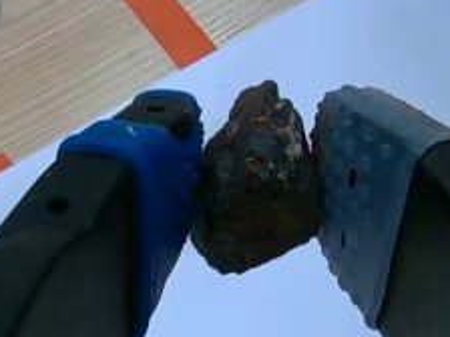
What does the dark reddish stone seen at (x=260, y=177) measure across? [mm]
20 mm.
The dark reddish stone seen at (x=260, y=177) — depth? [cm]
13.2 cm.
